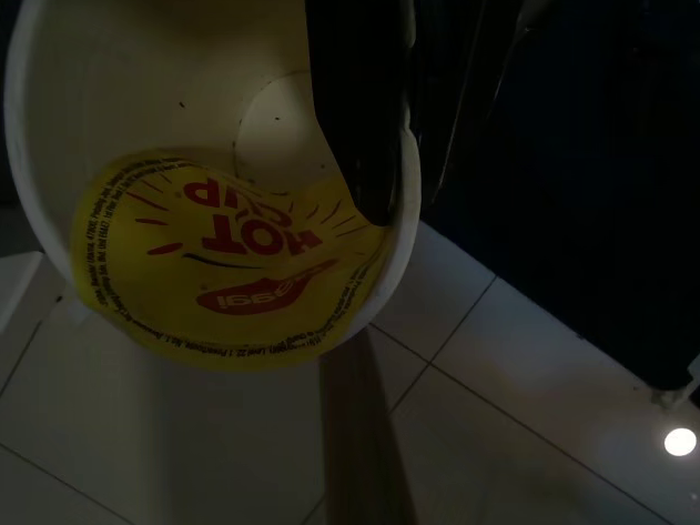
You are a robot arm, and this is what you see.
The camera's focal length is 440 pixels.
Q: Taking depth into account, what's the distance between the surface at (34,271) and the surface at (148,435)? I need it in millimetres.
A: I get 367 mm.
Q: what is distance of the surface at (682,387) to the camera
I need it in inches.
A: Maybe 28 in.
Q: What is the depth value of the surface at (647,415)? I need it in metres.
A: It's roughly 0.73 m from the lens.
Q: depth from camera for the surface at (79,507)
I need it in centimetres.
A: Roughly 84 cm.
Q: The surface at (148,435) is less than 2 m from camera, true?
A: Yep
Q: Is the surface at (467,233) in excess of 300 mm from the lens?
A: Yep
